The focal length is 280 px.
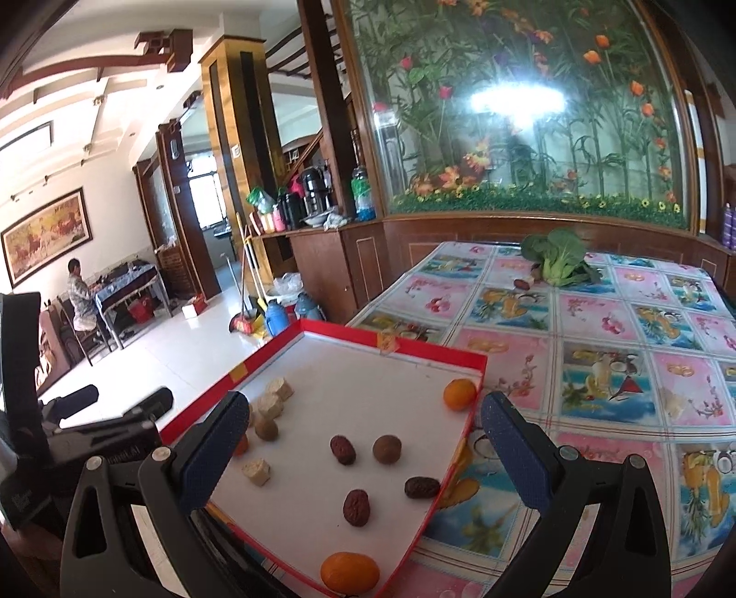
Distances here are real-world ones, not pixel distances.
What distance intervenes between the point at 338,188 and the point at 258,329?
4.125 ft

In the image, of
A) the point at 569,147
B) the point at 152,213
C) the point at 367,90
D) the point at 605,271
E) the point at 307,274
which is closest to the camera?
the point at 605,271

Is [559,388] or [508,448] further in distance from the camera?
[559,388]

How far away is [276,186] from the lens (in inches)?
77.75

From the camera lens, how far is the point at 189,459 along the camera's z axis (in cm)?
6.1

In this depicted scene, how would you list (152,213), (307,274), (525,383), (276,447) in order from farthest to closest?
(152,213), (307,274), (525,383), (276,447)

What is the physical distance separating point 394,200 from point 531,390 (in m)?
1.40

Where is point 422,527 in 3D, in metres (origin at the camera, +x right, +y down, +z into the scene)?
(0.035, 0.133, 0.134)

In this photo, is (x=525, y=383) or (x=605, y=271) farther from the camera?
(x=605, y=271)

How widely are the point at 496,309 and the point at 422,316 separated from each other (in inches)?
4.54

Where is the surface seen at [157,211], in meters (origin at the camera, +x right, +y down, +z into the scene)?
(-3.256, -1.565, 3.365)

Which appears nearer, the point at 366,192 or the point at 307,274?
the point at 366,192

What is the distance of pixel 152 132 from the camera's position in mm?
2359

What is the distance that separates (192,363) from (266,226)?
118.6 centimetres

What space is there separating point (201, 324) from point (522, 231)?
281.0 cm

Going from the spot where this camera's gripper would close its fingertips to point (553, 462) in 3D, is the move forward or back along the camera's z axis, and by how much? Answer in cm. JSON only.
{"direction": "back", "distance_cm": 7.1}

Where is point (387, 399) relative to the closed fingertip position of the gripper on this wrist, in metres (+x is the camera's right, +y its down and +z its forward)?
(0.021, 0.052, 0.143)

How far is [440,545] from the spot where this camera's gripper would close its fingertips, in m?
0.13

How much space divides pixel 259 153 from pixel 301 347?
2.02 meters

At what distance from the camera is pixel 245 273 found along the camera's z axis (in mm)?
2187

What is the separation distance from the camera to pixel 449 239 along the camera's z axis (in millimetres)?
1339

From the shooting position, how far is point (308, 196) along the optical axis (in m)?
1.72

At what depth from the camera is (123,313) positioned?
108.30 inches

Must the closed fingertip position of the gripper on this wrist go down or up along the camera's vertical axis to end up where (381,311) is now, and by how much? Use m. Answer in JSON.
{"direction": "up", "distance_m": 0.037}

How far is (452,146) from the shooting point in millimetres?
1175

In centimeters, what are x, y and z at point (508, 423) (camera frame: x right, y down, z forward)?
(4.7, 3.7, 8.0)

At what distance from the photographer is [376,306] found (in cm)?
45.8
